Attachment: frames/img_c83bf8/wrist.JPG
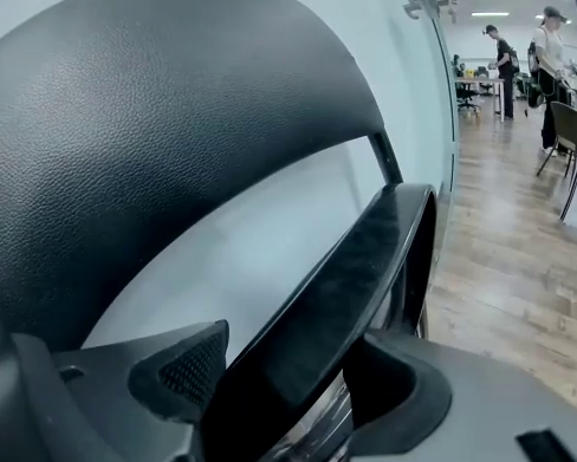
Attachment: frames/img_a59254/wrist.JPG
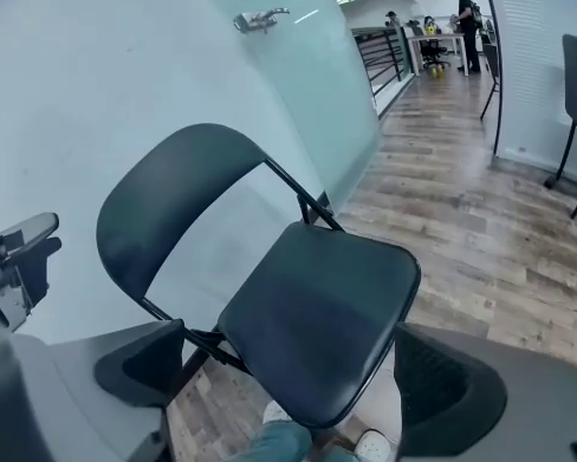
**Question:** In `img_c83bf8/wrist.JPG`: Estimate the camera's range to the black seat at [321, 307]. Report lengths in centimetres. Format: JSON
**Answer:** {"result_cm": 9.7}

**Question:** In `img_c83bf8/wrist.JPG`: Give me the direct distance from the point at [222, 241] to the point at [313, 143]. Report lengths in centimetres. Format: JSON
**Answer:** {"result_cm": 11.0}

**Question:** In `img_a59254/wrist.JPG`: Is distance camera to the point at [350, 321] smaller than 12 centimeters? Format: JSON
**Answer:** {"result": false}

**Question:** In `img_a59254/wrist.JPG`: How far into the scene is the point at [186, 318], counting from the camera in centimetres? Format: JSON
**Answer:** {"result_cm": 67.3}

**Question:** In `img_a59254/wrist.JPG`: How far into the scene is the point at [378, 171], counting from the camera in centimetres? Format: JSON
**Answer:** {"result_cm": 115.9}

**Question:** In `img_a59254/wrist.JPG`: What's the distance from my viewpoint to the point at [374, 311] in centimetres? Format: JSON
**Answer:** {"result_cm": 29.2}

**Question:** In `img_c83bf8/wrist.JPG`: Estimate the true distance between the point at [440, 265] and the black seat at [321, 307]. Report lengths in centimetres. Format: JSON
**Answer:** {"result_cm": 100.8}

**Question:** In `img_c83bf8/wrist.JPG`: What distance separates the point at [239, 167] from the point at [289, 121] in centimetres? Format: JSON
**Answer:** {"result_cm": 4.9}

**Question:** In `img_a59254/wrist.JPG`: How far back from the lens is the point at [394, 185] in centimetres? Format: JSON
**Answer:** {"result_cm": 100.5}

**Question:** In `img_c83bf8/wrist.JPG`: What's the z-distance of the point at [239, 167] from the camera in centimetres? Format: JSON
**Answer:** {"result_cm": 10.2}

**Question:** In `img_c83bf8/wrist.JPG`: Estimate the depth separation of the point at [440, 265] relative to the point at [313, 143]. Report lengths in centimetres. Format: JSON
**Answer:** {"result_cm": 61.7}

